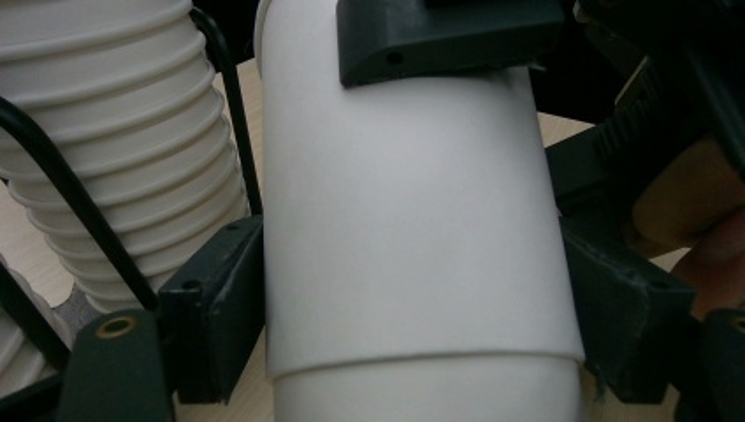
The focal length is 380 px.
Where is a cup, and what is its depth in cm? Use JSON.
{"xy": [405, 203], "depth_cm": 6.4}
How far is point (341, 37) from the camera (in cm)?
7.3
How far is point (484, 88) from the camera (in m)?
0.072
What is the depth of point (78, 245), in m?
0.146
